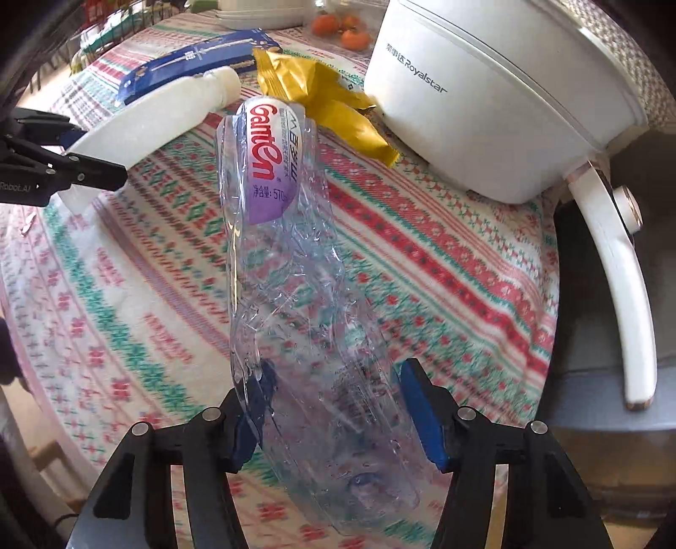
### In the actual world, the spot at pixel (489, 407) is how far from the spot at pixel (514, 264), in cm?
12.3 centimeters

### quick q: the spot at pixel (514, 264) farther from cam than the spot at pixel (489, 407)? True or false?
true

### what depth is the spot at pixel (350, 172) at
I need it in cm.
17.7 centimeters

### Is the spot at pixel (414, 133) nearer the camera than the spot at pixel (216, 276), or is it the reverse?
the spot at pixel (216, 276)

